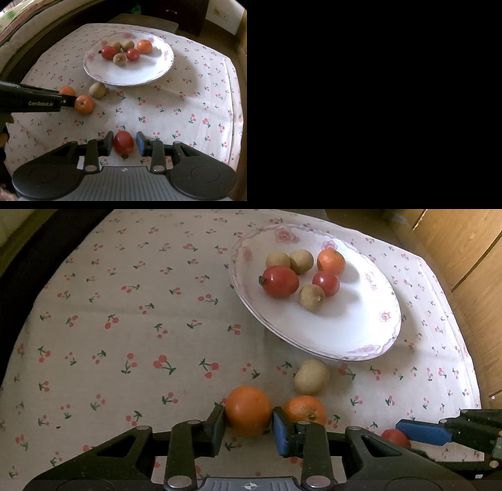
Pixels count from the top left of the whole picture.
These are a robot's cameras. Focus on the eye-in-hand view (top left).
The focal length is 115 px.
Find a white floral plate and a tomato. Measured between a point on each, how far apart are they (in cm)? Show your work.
White floral plate: pixel (131, 76), depth ≈ 21.5 cm
Tomato: pixel (123, 143), depth ≈ 13.0 cm
Offset across the image ≈ 10.2 cm
Depth offset = 21.5 − 13.0 = 8.5 cm
Total distance = √(offset across the image² + depth offset²) = √(10.2² + 8.5²) = 13.3 cm
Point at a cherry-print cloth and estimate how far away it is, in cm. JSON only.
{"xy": [192, 100], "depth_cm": 18.5}
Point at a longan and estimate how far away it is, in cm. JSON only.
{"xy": [97, 90], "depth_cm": 18.9}
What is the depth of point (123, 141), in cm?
13.1
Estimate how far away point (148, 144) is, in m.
0.100
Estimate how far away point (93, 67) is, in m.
0.218
